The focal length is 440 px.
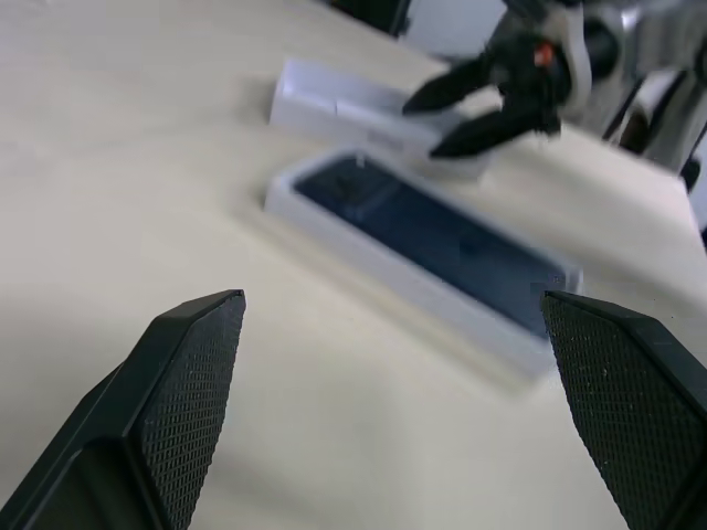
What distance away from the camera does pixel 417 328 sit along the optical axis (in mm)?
206

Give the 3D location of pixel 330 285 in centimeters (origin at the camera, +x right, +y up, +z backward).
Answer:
(-1.1, -0.9, -21.1)

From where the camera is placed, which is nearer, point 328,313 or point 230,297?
point 230,297

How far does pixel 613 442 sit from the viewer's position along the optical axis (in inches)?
2.92

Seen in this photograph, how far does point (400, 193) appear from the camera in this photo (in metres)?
0.27

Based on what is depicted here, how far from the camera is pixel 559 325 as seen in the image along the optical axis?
0.09 metres

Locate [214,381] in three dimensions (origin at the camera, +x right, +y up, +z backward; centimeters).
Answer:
(-2.6, -2.2, -8.2)

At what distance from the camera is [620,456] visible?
0.07 m

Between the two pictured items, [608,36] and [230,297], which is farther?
[608,36]

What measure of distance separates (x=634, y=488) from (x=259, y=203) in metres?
0.21

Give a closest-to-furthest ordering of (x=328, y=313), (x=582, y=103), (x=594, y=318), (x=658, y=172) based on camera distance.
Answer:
(x=594, y=318), (x=328, y=313), (x=582, y=103), (x=658, y=172)

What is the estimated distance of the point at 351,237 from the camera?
224 millimetres

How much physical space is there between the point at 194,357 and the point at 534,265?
22.5 cm

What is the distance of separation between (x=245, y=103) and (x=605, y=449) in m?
0.33

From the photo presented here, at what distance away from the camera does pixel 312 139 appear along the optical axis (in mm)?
324

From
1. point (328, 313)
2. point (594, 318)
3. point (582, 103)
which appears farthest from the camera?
point (582, 103)

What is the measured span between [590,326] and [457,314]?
130 millimetres

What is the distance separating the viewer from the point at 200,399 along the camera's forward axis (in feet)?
0.24

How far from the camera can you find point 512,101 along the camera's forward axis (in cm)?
29.4

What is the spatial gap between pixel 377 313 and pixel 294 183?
8.6cm

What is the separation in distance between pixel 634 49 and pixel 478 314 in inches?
9.53

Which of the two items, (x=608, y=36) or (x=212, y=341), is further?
(x=608, y=36)

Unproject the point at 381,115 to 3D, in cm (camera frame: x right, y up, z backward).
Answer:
(2.5, 13.2, -37.9)
